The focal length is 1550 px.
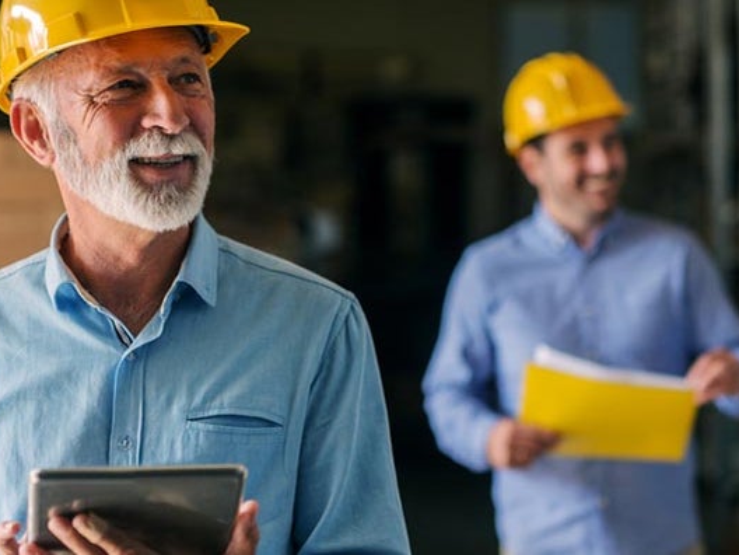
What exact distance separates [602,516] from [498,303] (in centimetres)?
58

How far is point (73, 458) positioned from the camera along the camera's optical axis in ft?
6.09

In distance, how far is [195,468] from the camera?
161 centimetres

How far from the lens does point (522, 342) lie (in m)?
3.72

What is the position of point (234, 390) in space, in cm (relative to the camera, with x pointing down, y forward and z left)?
(14, 187, 16)

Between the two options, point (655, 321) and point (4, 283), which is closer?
point (4, 283)

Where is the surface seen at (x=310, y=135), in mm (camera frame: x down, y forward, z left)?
(-1131, 12346, 474)

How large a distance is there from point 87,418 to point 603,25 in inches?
429

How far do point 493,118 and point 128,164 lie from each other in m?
11.1

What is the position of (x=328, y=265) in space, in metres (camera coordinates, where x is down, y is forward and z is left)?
(-0.09, 11.68, 0.31)

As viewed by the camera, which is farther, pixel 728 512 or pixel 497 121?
pixel 497 121

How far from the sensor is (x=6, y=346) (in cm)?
191

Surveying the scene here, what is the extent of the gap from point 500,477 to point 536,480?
5.1 inches

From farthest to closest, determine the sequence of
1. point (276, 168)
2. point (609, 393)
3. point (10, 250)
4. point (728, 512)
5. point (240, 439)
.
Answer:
point (276, 168), point (728, 512), point (10, 250), point (609, 393), point (240, 439)

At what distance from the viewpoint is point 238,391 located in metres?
1.86

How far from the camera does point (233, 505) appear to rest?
65.0 inches

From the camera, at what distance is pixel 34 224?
5.29 m

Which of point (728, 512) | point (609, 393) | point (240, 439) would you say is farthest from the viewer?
point (728, 512)

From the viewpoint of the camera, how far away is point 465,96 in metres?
12.8

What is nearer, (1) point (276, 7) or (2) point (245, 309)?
(2) point (245, 309)

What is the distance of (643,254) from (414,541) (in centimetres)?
401

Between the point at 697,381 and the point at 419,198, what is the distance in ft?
29.9

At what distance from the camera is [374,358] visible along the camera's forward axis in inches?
80.4
